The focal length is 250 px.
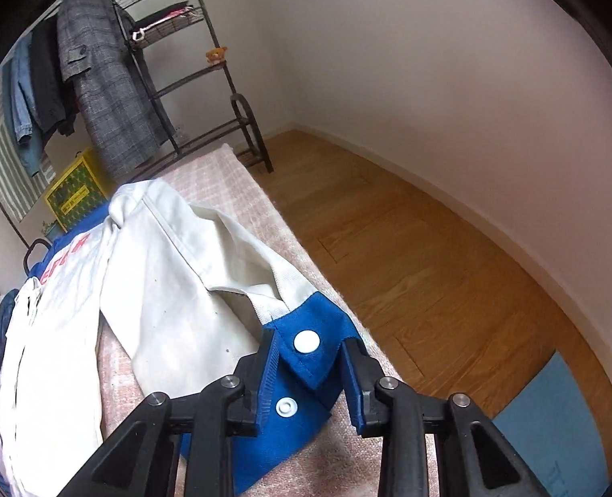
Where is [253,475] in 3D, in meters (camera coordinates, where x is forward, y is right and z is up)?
(0.080, -0.026, -0.110)

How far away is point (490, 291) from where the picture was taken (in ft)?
1.48

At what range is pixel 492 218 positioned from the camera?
0.53 m

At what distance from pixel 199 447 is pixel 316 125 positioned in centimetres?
140.9

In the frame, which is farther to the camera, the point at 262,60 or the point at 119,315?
the point at 262,60

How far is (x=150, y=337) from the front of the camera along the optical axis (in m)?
0.16

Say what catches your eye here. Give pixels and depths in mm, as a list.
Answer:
- blue sleeve cuff (302, 369): 109 mm

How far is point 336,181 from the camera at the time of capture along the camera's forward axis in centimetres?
88.1

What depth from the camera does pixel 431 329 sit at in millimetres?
434

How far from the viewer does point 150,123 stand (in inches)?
29.61

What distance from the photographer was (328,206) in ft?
2.55

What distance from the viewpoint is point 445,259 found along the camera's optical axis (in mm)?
541

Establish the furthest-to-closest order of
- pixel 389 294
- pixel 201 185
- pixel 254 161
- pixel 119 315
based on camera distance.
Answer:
pixel 254 161, pixel 389 294, pixel 201 185, pixel 119 315

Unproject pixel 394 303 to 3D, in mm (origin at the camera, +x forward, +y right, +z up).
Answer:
(495, 190, -115)

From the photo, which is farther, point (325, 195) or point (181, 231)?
point (325, 195)

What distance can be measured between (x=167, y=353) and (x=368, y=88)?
94.7 cm

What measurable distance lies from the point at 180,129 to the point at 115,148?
621mm

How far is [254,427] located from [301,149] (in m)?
1.24
